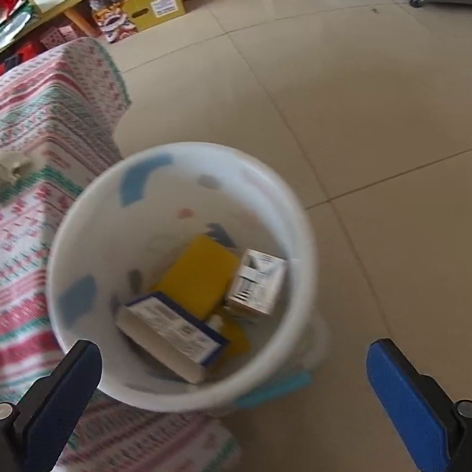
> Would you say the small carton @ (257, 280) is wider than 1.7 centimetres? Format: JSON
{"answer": true}
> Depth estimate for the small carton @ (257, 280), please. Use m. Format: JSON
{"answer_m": 0.251}
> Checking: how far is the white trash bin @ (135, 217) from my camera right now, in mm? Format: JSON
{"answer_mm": 280}
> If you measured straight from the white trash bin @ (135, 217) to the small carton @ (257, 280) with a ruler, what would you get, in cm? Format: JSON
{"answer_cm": 12.4}
